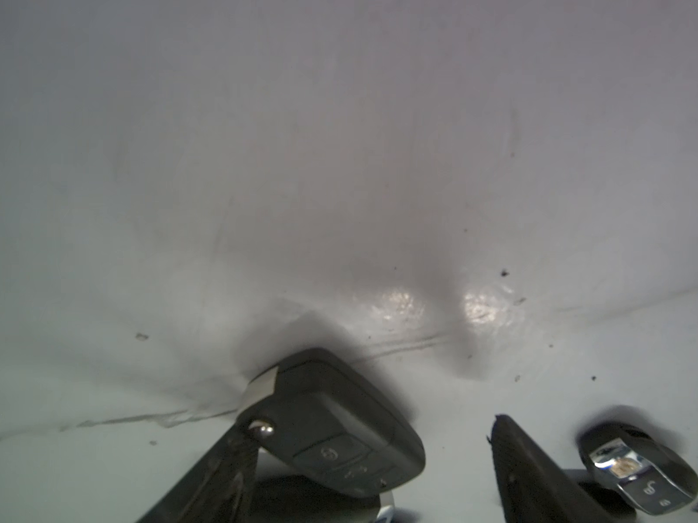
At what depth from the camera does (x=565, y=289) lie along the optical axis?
84mm

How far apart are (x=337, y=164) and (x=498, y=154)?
0.035 meters

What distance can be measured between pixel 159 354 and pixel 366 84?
8.6 cm

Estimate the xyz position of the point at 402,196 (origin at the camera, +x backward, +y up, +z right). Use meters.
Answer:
(-0.067, 0.014, 0.013)

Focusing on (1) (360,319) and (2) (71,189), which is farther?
(1) (360,319)

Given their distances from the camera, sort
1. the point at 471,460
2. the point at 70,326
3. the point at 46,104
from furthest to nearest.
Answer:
the point at 471,460, the point at 70,326, the point at 46,104

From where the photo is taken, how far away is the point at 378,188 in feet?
0.215

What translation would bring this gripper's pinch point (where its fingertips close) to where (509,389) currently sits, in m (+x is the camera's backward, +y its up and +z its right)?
(-0.012, 0.005, 0.055)

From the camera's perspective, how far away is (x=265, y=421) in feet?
0.264

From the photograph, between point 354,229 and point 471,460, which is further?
point 471,460

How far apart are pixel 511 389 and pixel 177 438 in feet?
0.400

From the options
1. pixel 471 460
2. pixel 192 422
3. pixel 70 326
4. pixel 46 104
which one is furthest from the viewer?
pixel 471 460

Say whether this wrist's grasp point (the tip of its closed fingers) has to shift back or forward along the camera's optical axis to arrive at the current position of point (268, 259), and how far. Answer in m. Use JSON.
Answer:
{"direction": "back", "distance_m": 0.022}

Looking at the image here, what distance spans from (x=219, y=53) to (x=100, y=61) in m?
0.020

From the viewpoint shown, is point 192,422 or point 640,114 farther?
point 192,422

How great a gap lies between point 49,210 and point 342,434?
8.4 centimetres

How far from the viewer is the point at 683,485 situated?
121mm

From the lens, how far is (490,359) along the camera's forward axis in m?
0.098

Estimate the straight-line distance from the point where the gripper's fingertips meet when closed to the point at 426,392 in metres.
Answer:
0.025

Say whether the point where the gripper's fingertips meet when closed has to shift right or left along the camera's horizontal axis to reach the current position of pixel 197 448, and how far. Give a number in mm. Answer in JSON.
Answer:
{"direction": "left", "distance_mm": 61}

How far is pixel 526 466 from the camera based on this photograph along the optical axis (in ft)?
0.224

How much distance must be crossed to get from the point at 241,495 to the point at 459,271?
88mm

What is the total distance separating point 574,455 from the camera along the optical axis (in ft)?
0.455

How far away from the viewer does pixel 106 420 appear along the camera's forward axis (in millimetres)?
99

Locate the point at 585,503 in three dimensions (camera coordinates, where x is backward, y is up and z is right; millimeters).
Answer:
(-58, -47, 49)

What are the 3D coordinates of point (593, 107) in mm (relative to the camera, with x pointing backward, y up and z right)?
(-59, 31, 52)

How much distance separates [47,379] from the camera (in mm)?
88
